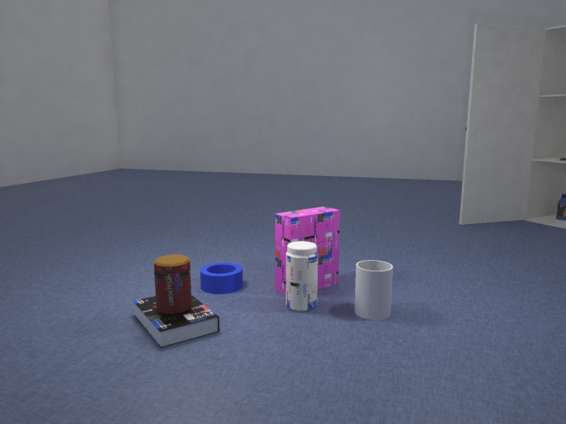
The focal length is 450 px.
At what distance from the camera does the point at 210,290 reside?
1.145m

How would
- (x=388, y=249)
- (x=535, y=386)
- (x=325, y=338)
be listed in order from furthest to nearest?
1. (x=388, y=249)
2. (x=325, y=338)
3. (x=535, y=386)

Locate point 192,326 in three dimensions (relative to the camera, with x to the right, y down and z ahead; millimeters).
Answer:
(-181, 227, 903)

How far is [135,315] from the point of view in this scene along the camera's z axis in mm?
1013

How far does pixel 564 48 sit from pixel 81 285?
2.053 m

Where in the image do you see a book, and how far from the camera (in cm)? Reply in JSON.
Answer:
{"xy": [175, 324], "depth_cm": 89.7}

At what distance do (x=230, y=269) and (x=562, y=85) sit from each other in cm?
167.1

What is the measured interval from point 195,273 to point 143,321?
0.339 meters

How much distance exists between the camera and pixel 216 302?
3.584 feet

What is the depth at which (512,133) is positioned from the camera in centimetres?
188.1

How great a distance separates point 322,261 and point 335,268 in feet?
0.175

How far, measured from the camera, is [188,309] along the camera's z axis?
956 millimetres

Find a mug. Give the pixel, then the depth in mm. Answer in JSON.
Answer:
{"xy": [373, 290], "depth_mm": 981}

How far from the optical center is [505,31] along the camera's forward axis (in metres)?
1.780

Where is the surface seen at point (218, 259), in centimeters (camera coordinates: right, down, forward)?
(-20.3, 15.0, 142.6)

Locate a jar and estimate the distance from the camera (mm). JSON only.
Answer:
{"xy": [301, 276], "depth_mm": 1014}

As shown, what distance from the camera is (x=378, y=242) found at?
162.4cm

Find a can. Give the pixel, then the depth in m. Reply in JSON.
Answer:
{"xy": [172, 284], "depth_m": 0.924}

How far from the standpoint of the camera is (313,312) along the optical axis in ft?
3.386

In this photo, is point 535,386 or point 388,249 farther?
point 388,249

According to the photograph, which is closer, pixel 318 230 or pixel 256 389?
pixel 256 389
